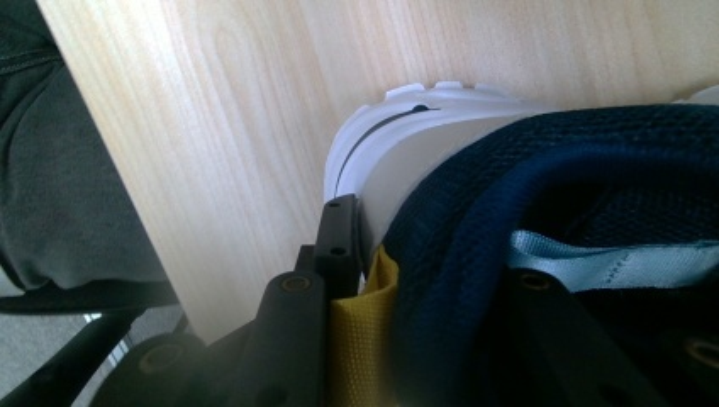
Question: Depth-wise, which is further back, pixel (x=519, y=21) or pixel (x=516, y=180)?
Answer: pixel (x=519, y=21)

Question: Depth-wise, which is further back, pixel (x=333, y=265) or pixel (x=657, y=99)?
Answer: pixel (x=657, y=99)

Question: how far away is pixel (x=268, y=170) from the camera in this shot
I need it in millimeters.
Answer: 165 mm

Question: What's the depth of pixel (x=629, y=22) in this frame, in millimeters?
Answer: 131 mm

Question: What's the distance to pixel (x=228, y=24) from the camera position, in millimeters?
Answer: 149 mm

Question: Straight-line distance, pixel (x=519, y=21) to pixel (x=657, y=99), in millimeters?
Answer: 59 mm

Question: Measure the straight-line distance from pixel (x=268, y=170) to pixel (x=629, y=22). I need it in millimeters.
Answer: 150 mm

